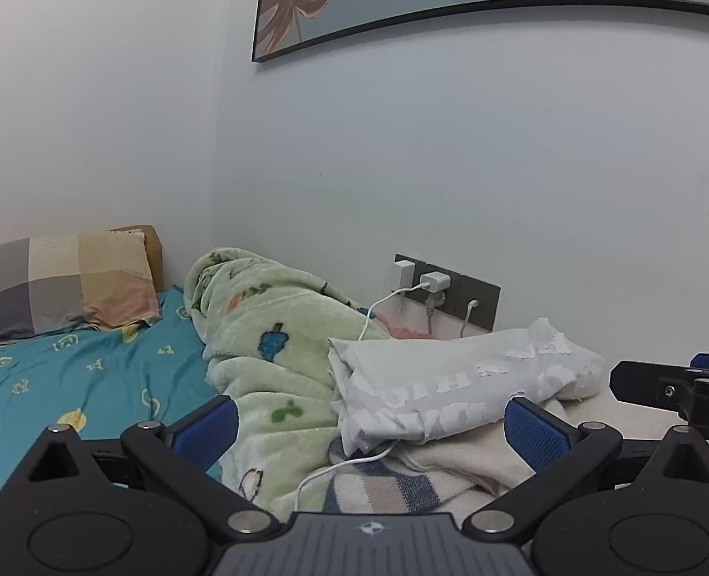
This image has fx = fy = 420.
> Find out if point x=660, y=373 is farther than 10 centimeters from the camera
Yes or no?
yes
